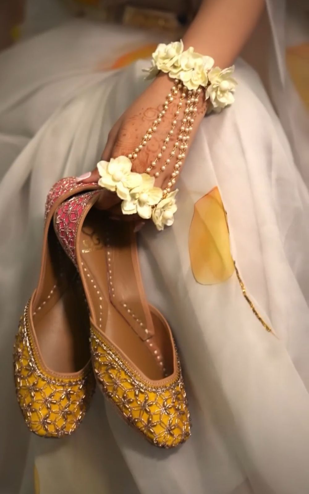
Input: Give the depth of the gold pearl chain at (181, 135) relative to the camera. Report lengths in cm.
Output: 46.9 cm.
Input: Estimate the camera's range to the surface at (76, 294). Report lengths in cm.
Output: 51.7 cm.
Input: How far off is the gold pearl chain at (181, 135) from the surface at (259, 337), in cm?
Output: 16.5 cm.
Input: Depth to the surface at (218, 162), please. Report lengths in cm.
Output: 46.9 cm.
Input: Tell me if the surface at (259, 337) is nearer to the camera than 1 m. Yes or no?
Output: Yes.
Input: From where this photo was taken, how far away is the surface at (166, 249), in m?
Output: 0.462 m.
